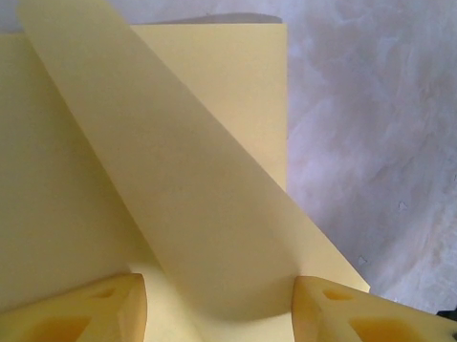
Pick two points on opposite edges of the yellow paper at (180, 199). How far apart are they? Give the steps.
True span ≈ 9.0 cm
Endpoints: (24, 26), (290, 321)
Apparent span = √((290 - 24)² + (321 - 26)²) = 397 px
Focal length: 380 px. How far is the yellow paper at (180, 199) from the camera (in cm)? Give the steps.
Distance from the camera = focal length · true span / apparent span = 380 · 9.0 / 397 = 8.6 cm
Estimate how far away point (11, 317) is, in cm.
6.9
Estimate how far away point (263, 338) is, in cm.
9.8
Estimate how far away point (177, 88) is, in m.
0.077
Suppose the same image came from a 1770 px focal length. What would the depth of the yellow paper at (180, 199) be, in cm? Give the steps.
Distance from the camera = focal length · true span / apparent span = 1770 · 9.0 / 397 = 40.1 cm
